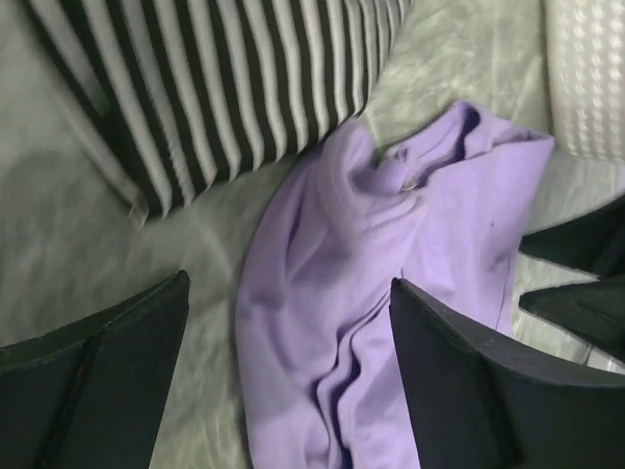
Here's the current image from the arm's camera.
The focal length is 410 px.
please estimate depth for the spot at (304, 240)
About 16.9 centimetres.
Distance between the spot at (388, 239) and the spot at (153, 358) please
About 10.4 centimetres.
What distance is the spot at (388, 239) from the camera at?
About 17.5 centimetres.
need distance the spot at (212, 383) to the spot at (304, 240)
About 7.0 centimetres.
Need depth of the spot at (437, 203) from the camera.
About 24.8 centimetres.
